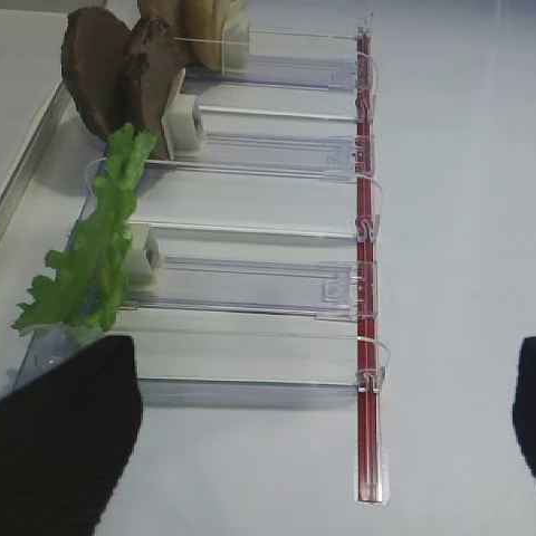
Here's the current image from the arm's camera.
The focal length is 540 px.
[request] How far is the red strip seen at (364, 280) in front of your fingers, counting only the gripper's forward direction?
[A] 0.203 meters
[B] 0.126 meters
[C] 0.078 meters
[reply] A
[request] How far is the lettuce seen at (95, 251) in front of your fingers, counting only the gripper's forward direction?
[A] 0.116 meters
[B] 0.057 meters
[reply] A
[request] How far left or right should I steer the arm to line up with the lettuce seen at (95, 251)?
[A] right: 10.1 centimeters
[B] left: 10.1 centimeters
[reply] B
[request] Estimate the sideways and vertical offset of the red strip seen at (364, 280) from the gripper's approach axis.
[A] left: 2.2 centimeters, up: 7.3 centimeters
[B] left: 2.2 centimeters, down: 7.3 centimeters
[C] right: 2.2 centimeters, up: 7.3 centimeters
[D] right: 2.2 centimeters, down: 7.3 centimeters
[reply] D
